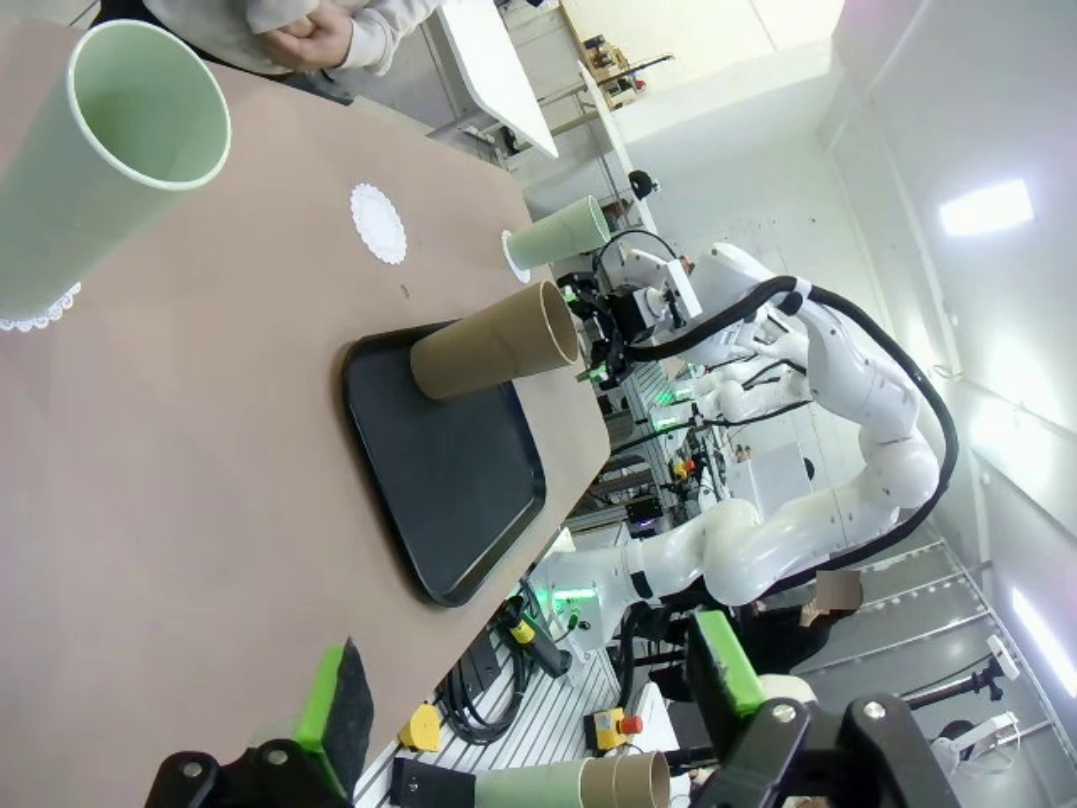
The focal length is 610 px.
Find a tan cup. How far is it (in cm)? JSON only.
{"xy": [522, 337], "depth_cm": 55.1}
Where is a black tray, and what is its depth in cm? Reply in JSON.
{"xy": [455, 463], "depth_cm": 64.1}
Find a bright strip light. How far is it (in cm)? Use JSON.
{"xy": [1000, 206], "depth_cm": 235.1}
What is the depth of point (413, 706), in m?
0.46
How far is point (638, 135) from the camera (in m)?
3.98
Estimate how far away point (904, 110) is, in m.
2.98
